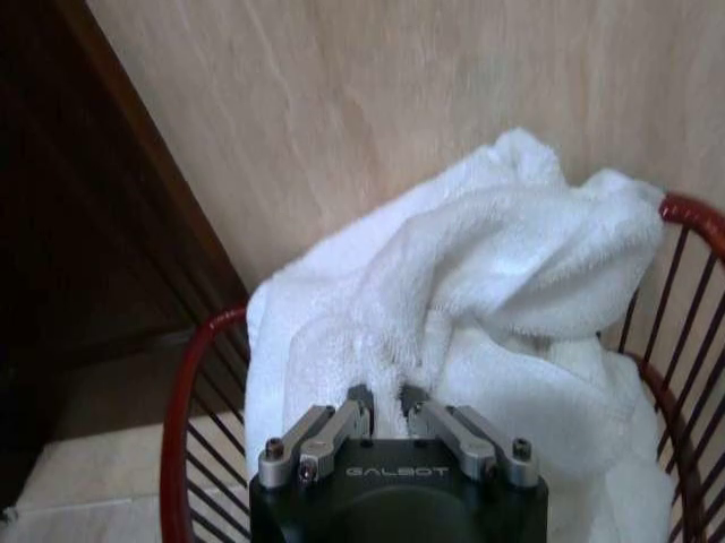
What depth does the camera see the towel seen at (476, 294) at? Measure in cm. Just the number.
20.6

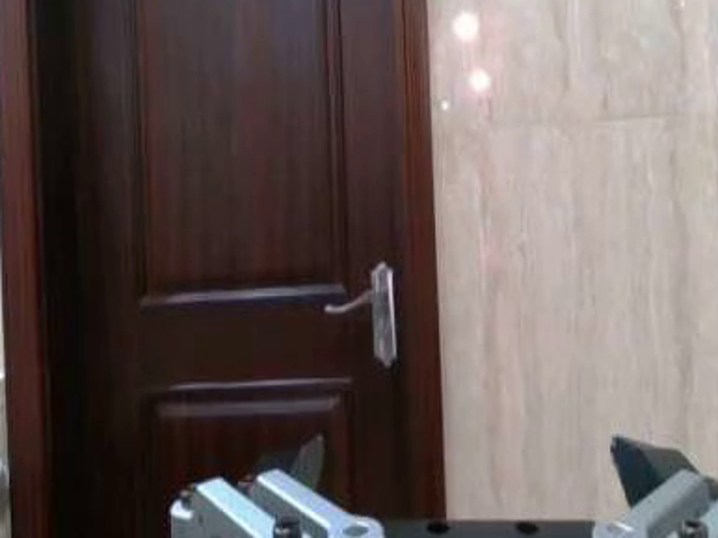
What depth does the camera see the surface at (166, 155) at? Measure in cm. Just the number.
126.4

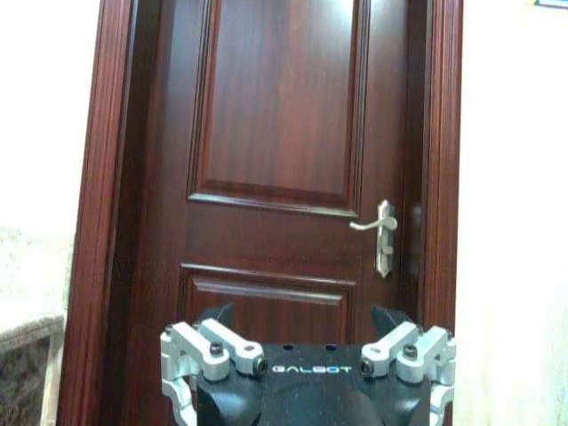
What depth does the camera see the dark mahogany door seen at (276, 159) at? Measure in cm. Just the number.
74.5

